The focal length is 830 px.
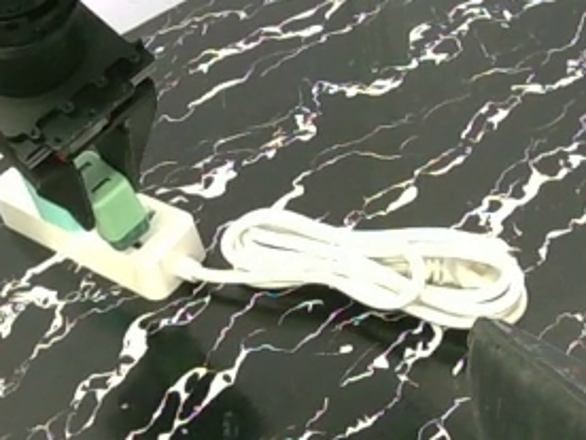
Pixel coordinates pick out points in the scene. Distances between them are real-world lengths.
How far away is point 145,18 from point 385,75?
0.272 metres

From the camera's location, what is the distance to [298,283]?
473 millimetres

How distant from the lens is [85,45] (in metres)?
0.385

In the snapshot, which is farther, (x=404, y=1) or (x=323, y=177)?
(x=404, y=1)

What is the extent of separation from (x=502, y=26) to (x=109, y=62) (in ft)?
1.222

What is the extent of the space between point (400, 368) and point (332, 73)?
283 millimetres

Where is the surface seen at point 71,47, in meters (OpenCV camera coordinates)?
(-0.100, -0.077, 0.368)

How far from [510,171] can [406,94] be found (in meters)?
0.112

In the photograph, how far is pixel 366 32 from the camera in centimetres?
68.2

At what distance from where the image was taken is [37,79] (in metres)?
0.366

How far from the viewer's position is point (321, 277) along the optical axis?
46.3 cm

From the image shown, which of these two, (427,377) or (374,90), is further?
(374,90)

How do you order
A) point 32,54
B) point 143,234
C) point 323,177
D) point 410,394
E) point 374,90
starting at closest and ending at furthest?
point 32,54 < point 410,394 < point 143,234 < point 323,177 < point 374,90

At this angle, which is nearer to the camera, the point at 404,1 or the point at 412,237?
the point at 412,237

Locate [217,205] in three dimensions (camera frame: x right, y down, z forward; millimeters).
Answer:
(-51, -10, 553)

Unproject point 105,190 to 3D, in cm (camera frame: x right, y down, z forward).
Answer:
(-10.2, -1.6, 44.6)

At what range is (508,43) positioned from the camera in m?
0.640

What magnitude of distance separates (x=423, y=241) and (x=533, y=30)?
0.930ft

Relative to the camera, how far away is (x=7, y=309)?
1.679 feet

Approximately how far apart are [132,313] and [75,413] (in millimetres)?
72

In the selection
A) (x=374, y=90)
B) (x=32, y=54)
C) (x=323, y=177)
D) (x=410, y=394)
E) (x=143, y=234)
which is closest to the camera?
(x=32, y=54)

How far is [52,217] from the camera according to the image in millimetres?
518

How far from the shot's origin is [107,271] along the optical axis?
0.515m
